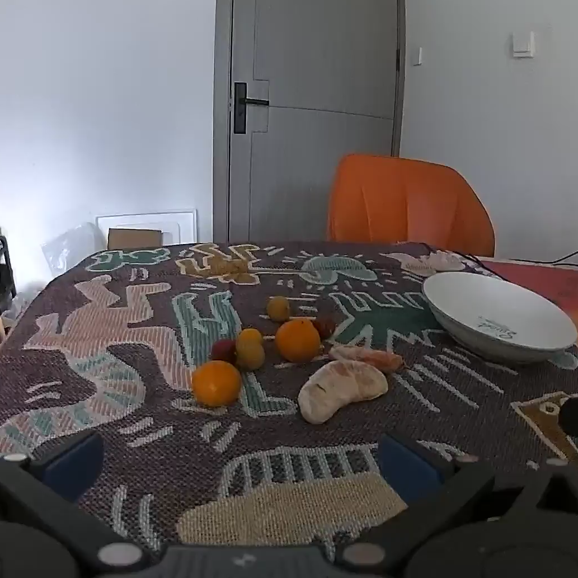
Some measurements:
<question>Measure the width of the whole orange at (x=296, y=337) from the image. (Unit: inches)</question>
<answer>1.6 inches</answer>
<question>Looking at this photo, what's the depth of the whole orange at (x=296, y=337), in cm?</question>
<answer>37.3 centimeters</answer>
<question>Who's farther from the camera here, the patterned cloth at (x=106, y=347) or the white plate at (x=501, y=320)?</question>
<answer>the white plate</answer>
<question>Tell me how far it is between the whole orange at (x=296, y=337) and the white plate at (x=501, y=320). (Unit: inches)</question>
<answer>11.7 inches</answer>
